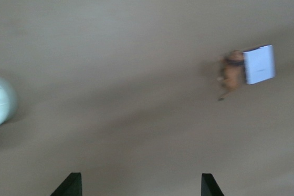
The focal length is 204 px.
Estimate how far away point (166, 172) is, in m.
0.55
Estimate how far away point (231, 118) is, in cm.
54.6
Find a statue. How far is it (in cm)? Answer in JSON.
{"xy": [230, 72], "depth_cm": 49.0}
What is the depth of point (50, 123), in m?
0.45
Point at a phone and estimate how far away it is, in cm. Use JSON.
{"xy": [260, 64], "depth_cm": 51.2}
